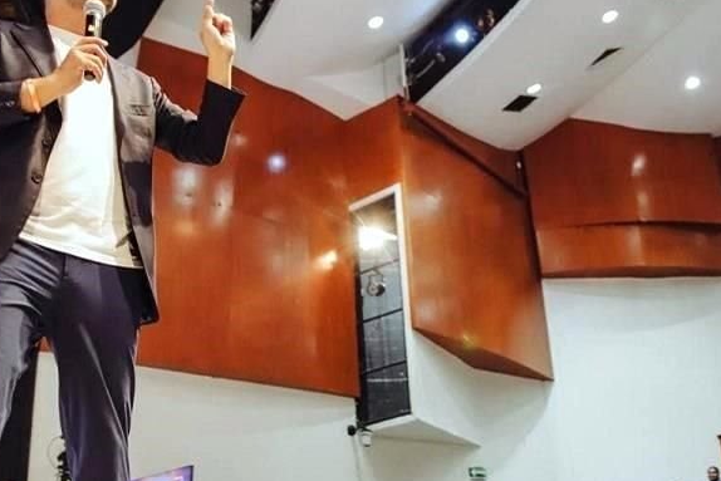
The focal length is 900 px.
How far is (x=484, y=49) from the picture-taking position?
8552mm

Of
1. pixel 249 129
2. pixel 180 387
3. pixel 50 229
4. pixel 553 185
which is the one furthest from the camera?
pixel 553 185

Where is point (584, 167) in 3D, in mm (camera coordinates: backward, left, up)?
(-10430, -2631, 856)

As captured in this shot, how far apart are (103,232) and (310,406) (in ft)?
22.2

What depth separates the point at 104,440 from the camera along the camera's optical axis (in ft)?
4.11

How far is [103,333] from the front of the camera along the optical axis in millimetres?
1272

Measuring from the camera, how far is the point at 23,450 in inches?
234

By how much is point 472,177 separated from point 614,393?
9.52 ft

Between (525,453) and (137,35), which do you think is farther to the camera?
(525,453)

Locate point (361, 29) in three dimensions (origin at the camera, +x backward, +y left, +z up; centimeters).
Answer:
(-872, -1, 201)

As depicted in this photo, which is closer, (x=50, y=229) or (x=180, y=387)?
(x=50, y=229)

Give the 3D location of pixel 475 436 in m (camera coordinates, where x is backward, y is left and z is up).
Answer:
(-9.03, -1.18, -2.01)

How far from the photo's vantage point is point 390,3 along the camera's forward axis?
848 centimetres

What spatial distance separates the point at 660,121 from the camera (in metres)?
10.6

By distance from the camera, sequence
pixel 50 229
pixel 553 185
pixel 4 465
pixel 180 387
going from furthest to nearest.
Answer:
1. pixel 553 185
2. pixel 180 387
3. pixel 4 465
4. pixel 50 229

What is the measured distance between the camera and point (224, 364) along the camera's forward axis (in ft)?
24.0

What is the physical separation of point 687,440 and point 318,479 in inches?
178

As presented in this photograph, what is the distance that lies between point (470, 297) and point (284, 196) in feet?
6.98

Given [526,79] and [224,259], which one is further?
[526,79]

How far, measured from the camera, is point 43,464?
6.00 m

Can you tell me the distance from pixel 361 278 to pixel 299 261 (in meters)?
0.82

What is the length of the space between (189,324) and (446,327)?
2.57 m

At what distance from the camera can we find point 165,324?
23.1 feet
